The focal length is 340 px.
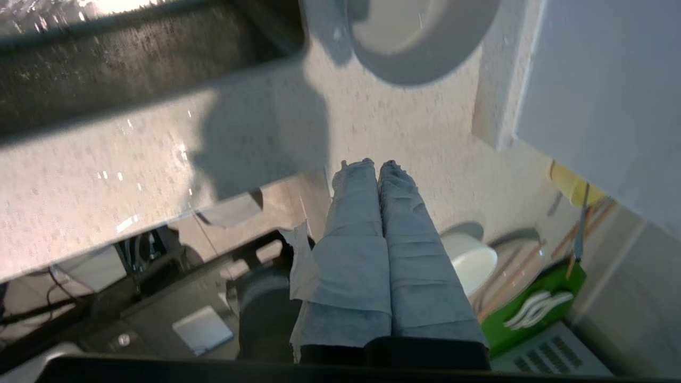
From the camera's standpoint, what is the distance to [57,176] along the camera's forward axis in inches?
9.05

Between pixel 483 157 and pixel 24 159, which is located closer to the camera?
pixel 24 159

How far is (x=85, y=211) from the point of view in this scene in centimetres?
25.1

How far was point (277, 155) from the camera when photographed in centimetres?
29.2

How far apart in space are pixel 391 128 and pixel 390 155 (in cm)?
2.9

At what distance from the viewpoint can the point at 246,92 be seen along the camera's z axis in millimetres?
255

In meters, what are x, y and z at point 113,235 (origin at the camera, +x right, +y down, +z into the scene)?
(-0.180, 0.035, 0.271)

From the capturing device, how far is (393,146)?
1.109 feet

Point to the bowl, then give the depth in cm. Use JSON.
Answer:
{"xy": [420, 36], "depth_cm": 28.7}

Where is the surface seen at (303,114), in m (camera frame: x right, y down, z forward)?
(-0.030, -0.063, 0.281)

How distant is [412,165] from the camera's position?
36.2cm

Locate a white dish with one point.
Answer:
[471, 264]

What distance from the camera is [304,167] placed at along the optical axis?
31.1 cm

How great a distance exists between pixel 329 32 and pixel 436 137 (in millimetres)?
158

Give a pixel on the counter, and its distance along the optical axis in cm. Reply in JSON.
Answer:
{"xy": [415, 138], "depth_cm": 34.4}

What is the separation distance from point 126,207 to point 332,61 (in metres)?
0.194

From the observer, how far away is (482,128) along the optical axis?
0.359 m

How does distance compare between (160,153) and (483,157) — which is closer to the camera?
(160,153)

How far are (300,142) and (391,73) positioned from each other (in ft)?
0.310
